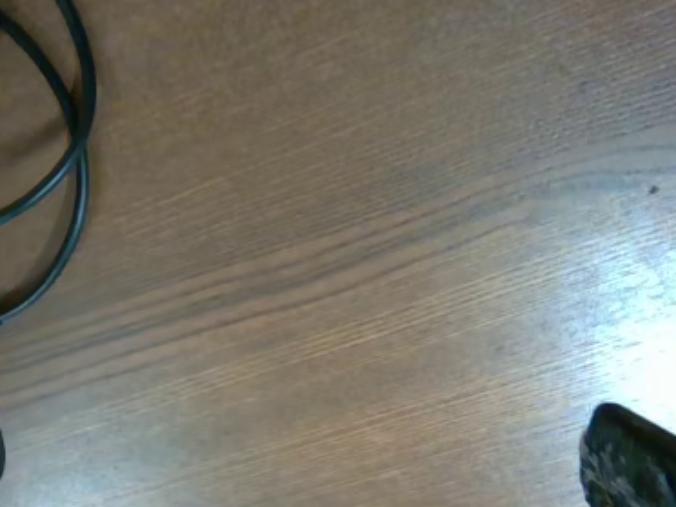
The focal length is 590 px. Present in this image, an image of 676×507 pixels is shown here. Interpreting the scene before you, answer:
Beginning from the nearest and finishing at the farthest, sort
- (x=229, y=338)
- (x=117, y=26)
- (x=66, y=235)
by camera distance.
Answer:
(x=117, y=26)
(x=66, y=235)
(x=229, y=338)

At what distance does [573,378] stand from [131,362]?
0.699 feet

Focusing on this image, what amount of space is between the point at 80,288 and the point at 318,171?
127mm

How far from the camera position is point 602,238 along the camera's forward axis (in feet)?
0.878

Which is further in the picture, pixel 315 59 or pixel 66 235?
pixel 66 235

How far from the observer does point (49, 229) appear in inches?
10.42

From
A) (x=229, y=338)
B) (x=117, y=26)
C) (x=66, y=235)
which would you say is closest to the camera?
(x=117, y=26)

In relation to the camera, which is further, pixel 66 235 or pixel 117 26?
pixel 66 235

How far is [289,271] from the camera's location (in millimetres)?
272

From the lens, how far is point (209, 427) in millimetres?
300

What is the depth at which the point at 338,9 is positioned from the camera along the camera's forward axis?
23.5cm

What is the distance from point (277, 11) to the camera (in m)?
0.235

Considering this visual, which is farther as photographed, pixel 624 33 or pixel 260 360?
pixel 260 360

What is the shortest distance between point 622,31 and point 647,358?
148 millimetres

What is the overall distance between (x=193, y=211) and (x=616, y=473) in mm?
208

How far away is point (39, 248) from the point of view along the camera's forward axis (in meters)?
0.268

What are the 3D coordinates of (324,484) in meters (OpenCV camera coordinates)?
(-0.008, 0.119, 0.311)

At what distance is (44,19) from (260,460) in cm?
23.3

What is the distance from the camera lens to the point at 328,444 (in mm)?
303

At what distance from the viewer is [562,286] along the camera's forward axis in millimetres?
275

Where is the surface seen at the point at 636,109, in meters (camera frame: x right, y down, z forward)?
(0.122, -0.059, 0.249)

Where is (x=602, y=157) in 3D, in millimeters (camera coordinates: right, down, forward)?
(111, -41, 256)

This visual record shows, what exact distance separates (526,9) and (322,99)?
0.088 metres
